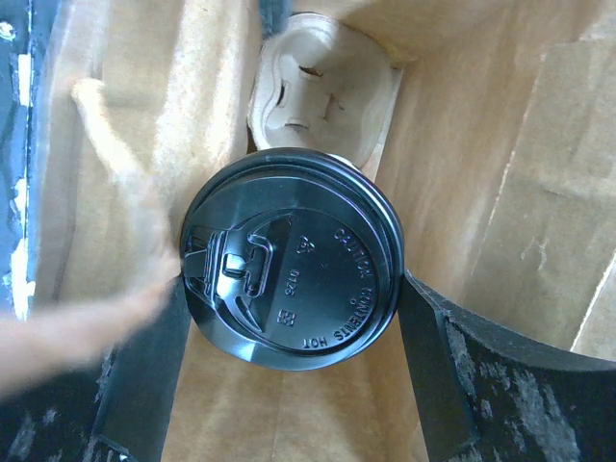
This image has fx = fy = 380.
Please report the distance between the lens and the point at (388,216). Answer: roughly 12.8 centimetres
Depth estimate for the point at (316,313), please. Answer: roughly 13.5 centimetres
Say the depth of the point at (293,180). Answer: roughly 12.2 centimetres
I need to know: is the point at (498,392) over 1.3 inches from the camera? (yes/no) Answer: yes
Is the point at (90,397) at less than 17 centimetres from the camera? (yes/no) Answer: yes
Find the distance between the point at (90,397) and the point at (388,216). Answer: roughly 9.7 centimetres
